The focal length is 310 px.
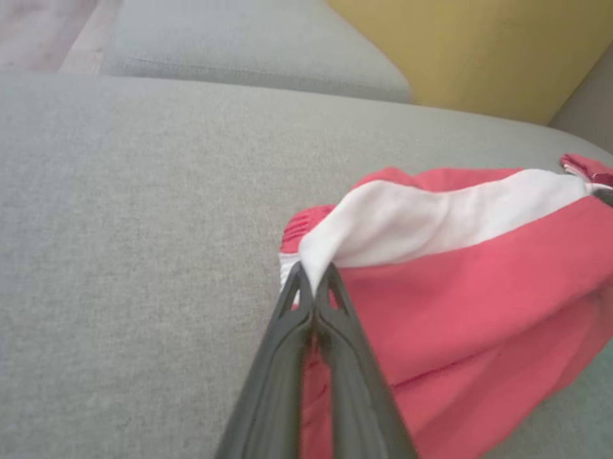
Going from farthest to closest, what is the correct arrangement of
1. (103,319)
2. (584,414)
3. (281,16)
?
(281,16) → (584,414) → (103,319)

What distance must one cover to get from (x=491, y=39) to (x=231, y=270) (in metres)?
0.622

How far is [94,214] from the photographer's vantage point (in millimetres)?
177

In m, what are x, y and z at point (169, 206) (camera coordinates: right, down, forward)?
(-0.083, -0.014, 0.192)

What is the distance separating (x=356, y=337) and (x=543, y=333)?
0.449ft

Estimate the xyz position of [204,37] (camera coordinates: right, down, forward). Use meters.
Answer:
(-0.161, -0.302, 0.497)

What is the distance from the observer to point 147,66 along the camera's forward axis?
453mm

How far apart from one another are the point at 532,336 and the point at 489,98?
0.590 metres

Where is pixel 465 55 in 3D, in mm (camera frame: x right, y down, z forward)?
(293, -322, 572)

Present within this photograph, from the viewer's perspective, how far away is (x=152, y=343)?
137 millimetres

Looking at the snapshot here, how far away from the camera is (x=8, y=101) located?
0.246 m

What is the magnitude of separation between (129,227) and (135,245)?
0.014 meters

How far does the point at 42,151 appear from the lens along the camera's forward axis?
8.13 inches

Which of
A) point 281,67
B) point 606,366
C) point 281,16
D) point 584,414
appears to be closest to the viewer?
point 584,414

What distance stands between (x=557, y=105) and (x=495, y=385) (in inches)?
30.09

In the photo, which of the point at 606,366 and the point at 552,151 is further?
the point at 552,151

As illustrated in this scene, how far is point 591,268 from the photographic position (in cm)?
15.1

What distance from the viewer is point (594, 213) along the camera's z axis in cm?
17.3

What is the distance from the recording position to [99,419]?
4.54 inches

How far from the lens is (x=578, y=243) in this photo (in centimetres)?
16.1

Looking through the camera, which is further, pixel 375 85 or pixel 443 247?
pixel 375 85

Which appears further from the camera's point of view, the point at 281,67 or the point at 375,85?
the point at 375,85
